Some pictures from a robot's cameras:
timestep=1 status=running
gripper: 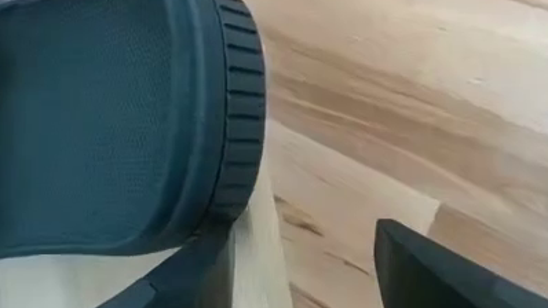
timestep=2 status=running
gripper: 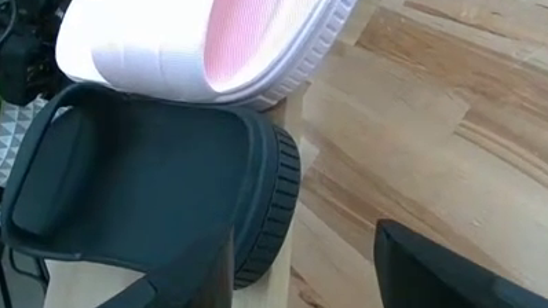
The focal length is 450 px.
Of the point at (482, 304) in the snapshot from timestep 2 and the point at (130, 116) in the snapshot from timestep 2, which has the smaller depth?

The point at (482, 304) in the snapshot from timestep 2.

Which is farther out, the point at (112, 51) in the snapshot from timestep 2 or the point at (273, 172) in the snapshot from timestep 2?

The point at (112, 51) in the snapshot from timestep 2.

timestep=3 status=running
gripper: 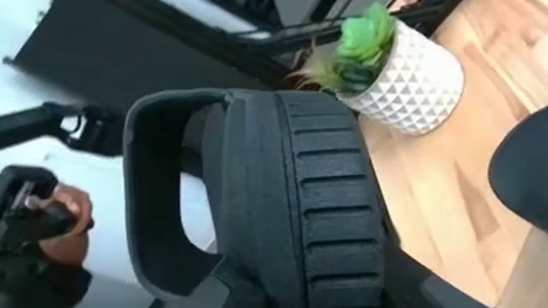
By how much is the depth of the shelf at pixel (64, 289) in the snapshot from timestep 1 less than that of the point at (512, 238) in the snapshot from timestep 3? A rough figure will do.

29 centimetres.

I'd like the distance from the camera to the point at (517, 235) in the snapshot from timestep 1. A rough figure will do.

About 21 centimetres.

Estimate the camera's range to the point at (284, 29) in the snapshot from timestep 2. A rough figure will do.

About 18 centimetres.

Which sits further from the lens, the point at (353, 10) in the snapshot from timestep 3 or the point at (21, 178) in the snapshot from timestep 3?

The point at (353, 10) in the snapshot from timestep 3.

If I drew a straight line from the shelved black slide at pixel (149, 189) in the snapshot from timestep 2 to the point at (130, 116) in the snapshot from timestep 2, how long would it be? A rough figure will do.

About 5 centimetres.

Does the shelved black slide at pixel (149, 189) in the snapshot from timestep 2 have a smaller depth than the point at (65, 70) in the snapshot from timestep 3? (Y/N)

Y.

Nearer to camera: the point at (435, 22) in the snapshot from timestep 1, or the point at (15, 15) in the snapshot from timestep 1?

The point at (15, 15) in the snapshot from timestep 1.

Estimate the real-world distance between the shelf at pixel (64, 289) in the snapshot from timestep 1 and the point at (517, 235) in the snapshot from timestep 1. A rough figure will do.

About 20 centimetres.

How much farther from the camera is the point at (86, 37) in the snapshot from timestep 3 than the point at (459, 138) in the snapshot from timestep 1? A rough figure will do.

292 centimetres.

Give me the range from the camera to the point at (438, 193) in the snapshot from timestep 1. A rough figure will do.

About 24 centimetres.

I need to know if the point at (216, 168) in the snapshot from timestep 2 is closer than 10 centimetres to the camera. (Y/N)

N.

